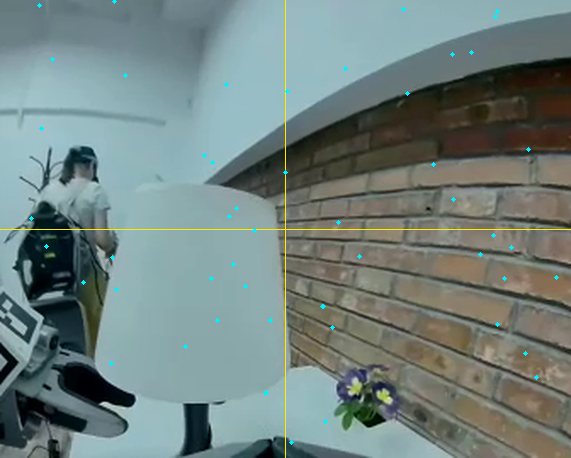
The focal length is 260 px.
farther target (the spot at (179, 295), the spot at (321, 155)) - the spot at (321, 155)
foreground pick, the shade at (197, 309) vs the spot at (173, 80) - the shade at (197, 309)
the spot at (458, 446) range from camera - 297 mm
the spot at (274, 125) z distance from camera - 790 mm
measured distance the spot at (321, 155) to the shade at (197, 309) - 713 mm
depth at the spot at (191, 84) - 2245 mm
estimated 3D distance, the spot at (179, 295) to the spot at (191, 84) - 2588 mm
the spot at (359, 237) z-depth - 629 mm
